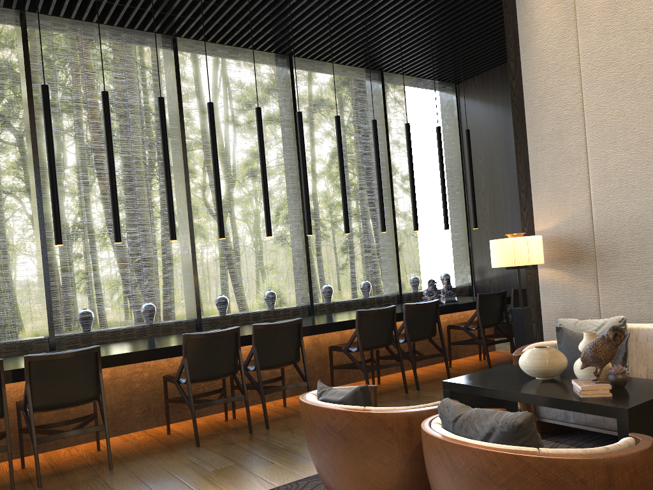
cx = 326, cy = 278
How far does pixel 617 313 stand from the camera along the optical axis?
12.8 ft

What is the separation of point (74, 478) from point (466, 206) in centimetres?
687

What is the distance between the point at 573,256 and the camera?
4145 mm

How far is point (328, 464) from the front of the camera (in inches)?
98.5

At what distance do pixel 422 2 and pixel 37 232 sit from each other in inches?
182

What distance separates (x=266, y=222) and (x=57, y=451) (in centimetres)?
265

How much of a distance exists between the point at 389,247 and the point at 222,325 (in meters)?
2.79

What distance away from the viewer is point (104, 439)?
4.55 metres

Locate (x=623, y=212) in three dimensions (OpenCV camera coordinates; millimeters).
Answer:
(2009, -449, 3821)

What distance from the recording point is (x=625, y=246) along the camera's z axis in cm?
382

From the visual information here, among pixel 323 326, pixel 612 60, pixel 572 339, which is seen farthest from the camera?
pixel 323 326

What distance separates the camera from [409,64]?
25.4 ft

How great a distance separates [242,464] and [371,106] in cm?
570

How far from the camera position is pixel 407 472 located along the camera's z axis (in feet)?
7.78

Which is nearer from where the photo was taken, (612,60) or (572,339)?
(572,339)

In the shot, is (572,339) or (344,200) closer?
(572,339)

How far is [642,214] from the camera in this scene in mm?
3717

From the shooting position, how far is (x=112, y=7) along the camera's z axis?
550cm

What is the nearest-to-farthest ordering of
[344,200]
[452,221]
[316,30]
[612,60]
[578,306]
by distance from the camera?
[612,60] < [578,306] < [344,200] < [316,30] < [452,221]

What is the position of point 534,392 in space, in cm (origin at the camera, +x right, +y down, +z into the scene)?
(100, 55, 272)

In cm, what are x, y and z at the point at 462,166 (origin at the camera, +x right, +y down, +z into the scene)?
(211, -175, 879)

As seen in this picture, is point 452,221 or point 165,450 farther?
point 452,221

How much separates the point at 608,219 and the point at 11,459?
13.8 feet
